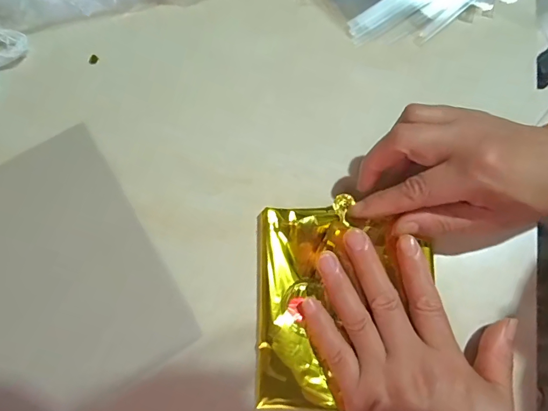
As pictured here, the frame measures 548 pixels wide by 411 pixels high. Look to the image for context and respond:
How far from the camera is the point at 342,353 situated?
24.4 centimetres

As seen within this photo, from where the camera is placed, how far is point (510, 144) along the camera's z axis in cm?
23.7

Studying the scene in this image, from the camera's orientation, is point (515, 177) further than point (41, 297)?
No

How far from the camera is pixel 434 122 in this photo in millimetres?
250

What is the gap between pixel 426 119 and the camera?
25.1cm

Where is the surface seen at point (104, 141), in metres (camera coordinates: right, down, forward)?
(-0.133, -0.050, 0.309)

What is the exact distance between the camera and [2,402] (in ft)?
0.80

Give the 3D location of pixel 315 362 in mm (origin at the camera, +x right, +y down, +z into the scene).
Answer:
(27, 101, 254)

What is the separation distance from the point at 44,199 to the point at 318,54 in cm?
24.9

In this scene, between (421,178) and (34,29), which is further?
(34,29)

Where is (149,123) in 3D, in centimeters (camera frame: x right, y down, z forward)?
(-9.7, -6.4, 30.7)

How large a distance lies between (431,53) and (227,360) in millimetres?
294

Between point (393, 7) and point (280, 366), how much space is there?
11.82 inches

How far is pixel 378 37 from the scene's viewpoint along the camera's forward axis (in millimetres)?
333

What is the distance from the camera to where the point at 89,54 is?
1.089 ft

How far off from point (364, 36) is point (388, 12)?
0.03 meters

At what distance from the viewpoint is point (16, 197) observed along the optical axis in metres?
0.30

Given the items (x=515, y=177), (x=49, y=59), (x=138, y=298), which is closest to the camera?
(x=515, y=177)

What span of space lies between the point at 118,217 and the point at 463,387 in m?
0.27

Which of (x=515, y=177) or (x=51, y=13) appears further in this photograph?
(x=51, y=13)

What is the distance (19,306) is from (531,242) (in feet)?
1.20

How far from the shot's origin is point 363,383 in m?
0.24

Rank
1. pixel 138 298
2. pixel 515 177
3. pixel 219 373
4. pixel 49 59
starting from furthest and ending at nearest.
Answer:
pixel 49 59
pixel 138 298
pixel 219 373
pixel 515 177
